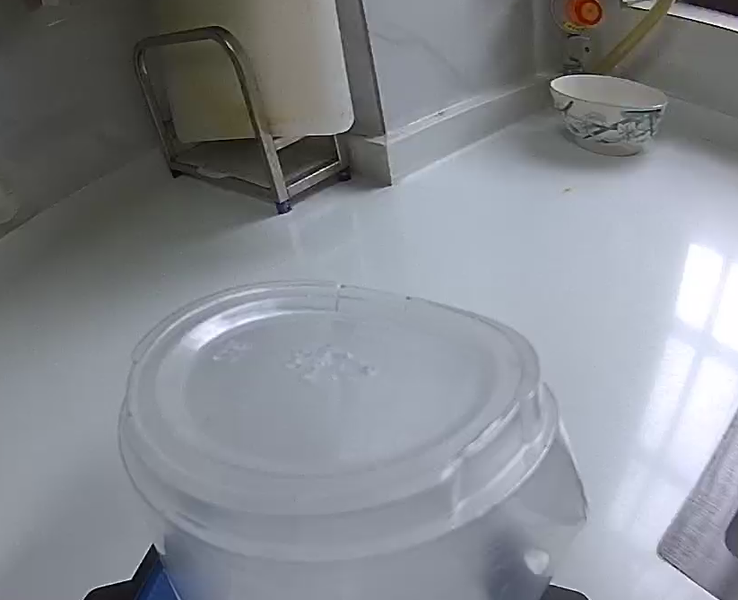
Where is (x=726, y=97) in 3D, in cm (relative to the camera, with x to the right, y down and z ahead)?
(38.3, -24.0, 47.9)

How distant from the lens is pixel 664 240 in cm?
36.5

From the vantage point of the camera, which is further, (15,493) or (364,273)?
(364,273)

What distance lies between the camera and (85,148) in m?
0.522

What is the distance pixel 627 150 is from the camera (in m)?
0.477

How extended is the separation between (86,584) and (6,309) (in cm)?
33.1

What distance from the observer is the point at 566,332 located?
0.299 metres

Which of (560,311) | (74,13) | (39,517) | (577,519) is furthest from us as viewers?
(74,13)

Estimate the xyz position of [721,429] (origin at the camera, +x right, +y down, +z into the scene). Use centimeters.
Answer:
(17.7, 5.5, 22.9)

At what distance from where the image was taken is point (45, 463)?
0.892ft

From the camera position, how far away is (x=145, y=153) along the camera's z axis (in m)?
0.575

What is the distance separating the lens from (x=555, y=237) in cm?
38.0

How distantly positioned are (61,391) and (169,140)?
347 mm

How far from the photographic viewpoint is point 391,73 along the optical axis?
0.448 meters

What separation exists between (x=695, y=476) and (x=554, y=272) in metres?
0.167

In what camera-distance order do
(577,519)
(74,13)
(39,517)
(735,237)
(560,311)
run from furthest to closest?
(74,13) > (735,237) > (560,311) > (39,517) > (577,519)

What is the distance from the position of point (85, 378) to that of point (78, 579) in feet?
0.503

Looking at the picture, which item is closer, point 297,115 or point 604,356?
point 604,356

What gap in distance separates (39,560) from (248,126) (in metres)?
0.358

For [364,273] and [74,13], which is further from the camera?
[74,13]

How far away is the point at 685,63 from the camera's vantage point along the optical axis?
1.632 feet

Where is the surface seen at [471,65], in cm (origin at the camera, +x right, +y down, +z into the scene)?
(10.2, -23.9, 51.3)

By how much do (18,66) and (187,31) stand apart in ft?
0.626
